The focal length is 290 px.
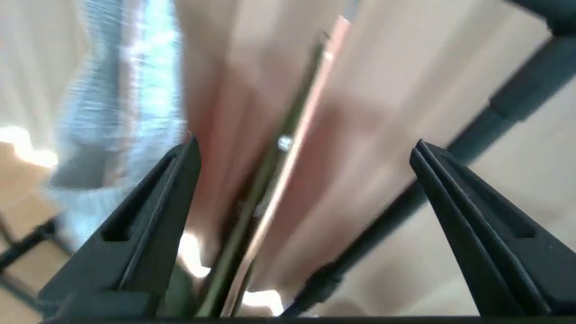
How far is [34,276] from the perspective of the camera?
796 millimetres

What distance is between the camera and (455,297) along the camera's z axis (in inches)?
25.71

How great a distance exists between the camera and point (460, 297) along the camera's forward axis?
0.642 metres
